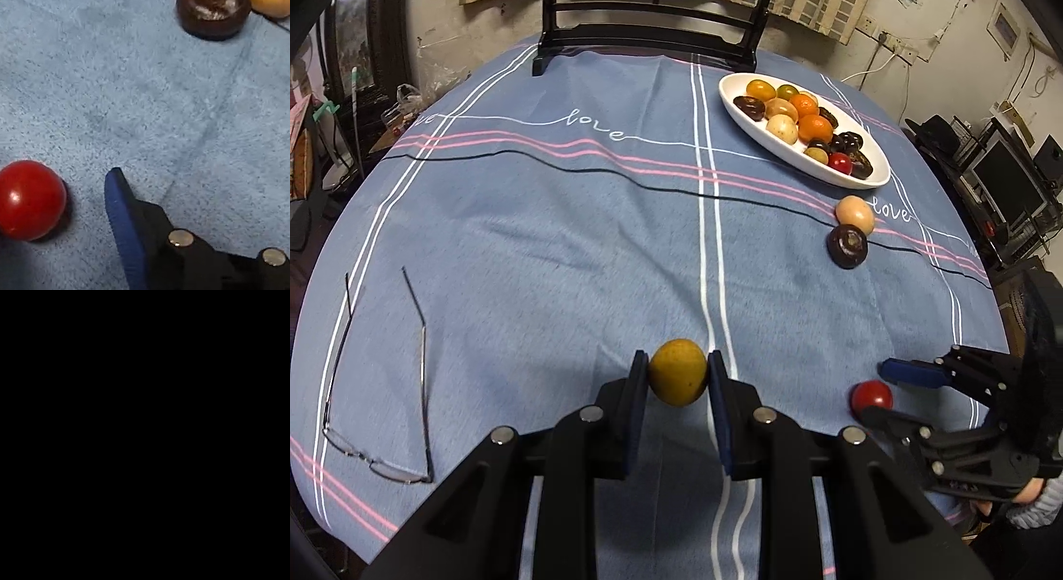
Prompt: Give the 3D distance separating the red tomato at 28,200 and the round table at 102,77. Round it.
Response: 8 centimetres

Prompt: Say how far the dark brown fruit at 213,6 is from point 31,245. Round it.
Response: 15 centimetres

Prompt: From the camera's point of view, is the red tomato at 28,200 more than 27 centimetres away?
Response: no

